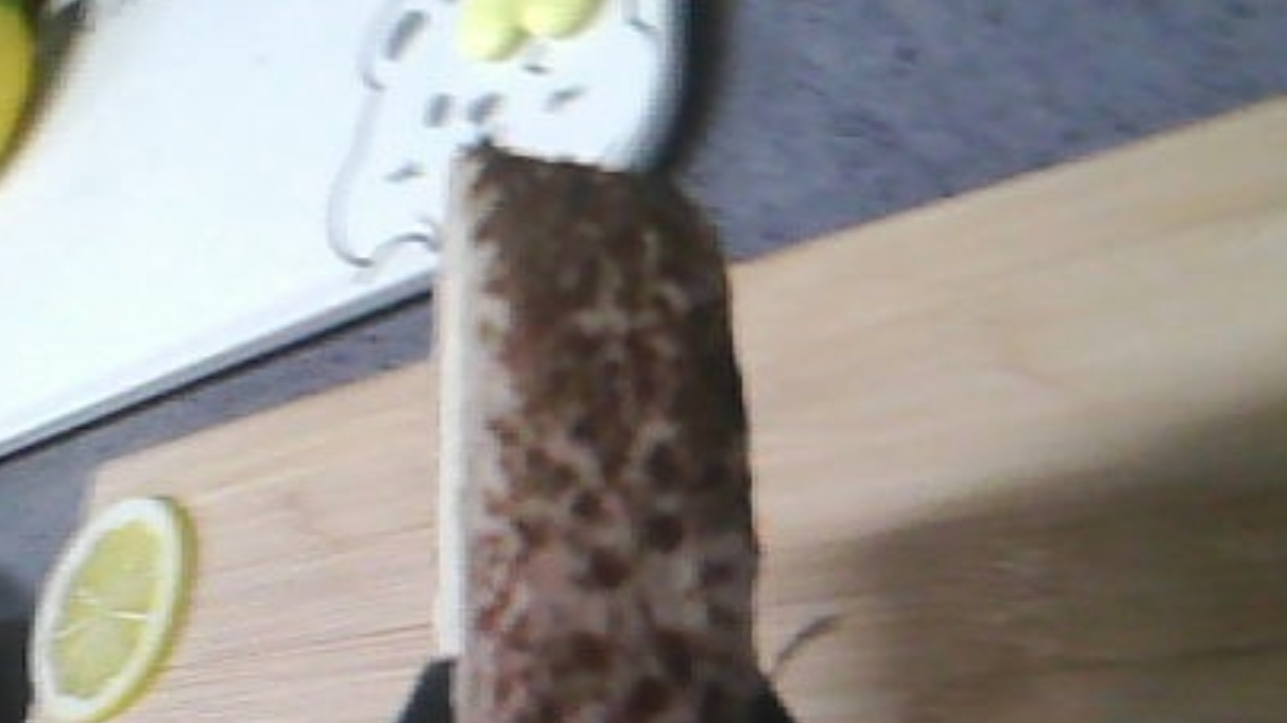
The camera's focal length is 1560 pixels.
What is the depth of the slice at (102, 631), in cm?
37.8
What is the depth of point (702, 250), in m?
0.10
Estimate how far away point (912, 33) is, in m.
0.32
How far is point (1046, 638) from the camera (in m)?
0.23
